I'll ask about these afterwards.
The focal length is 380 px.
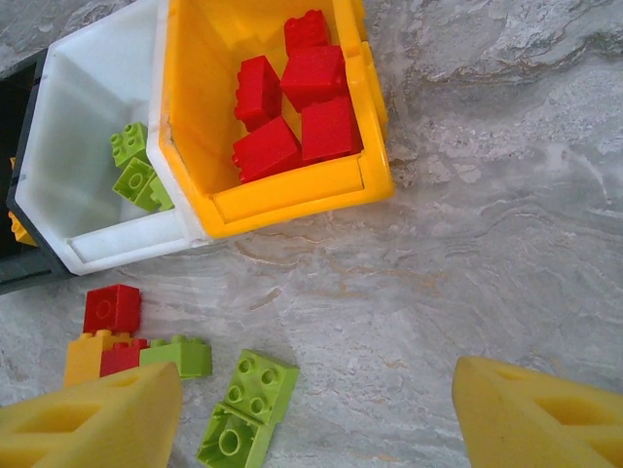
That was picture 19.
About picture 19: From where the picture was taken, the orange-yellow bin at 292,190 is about 8.7 inches away.
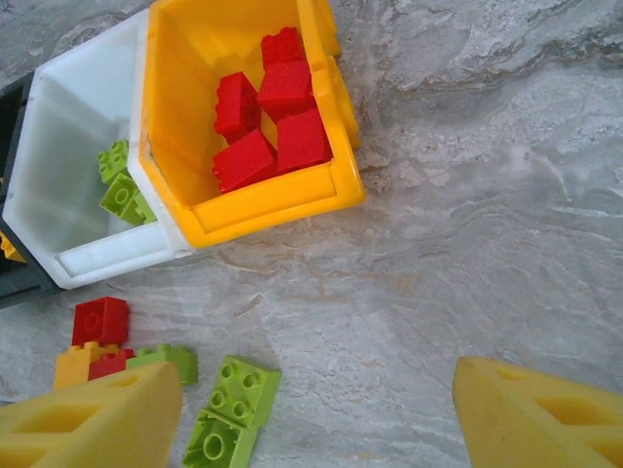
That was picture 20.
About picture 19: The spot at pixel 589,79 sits 8.6 inches from the camera.
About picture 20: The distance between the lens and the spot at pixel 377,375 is 8.3 inches.
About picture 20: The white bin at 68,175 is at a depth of 12.1 inches.
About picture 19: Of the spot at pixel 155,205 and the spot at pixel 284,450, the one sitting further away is the spot at pixel 155,205.
